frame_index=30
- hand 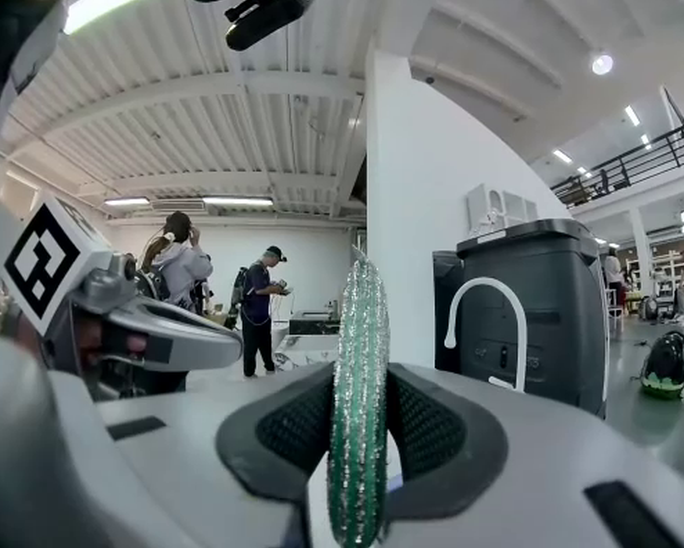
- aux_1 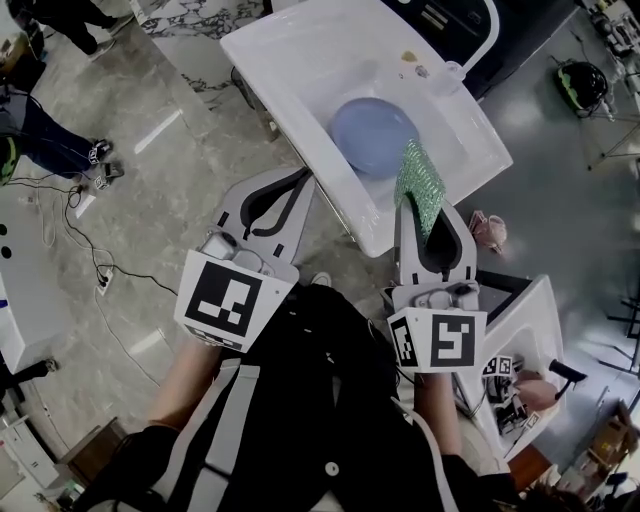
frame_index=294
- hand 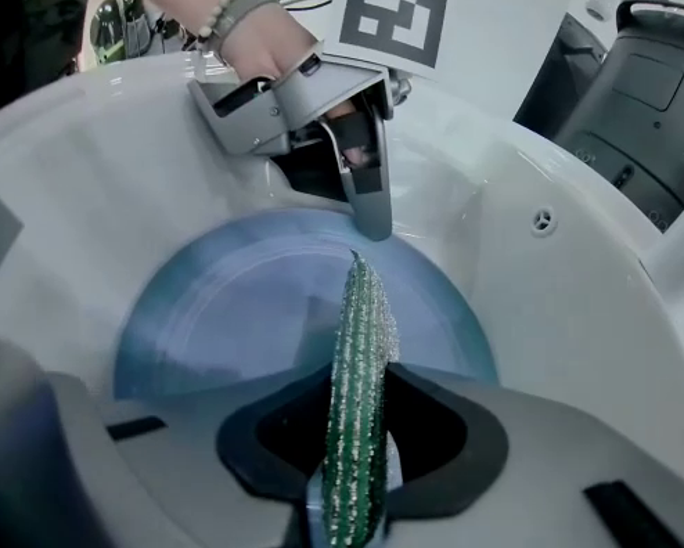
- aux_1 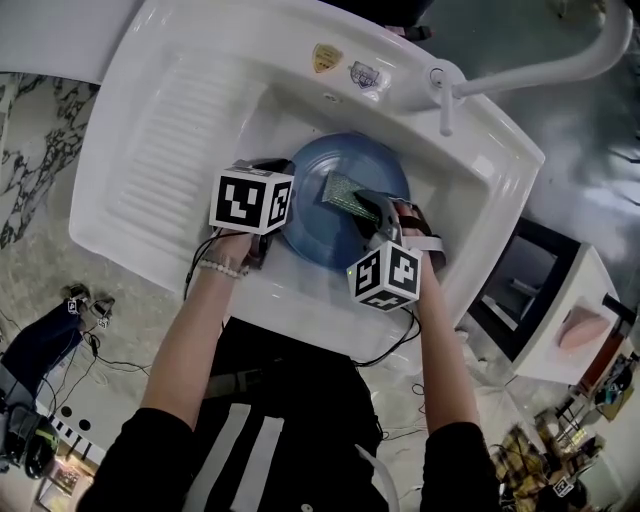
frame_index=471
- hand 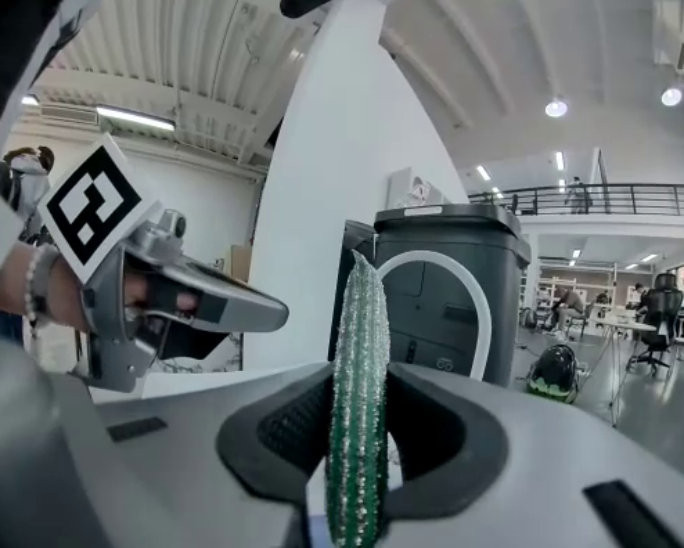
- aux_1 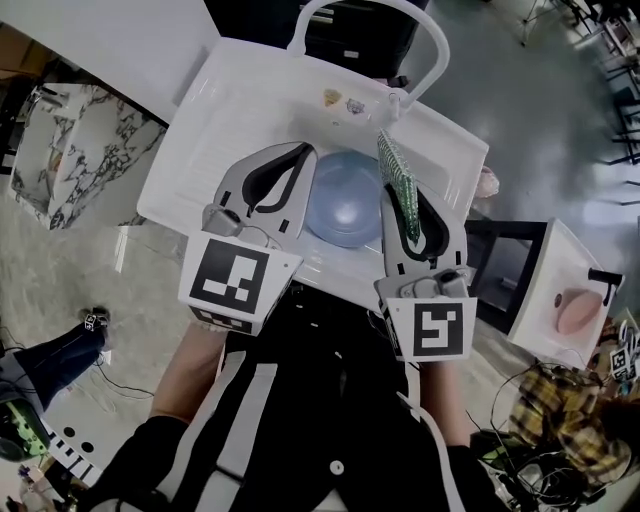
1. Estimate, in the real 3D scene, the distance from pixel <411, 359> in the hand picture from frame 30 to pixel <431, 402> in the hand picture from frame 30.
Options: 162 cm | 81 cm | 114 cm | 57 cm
81 cm
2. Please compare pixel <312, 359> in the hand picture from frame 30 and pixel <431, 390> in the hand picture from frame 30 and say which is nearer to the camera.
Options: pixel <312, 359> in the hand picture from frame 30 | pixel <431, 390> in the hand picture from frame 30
pixel <431, 390> in the hand picture from frame 30
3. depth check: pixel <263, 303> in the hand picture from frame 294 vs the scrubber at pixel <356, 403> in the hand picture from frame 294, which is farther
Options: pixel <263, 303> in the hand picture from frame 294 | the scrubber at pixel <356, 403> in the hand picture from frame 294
pixel <263, 303> in the hand picture from frame 294
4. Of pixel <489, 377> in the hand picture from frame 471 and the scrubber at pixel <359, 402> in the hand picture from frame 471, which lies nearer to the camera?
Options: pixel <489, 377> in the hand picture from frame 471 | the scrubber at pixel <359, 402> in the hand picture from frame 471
the scrubber at pixel <359, 402> in the hand picture from frame 471
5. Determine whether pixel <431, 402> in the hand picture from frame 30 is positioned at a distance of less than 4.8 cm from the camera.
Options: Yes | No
No
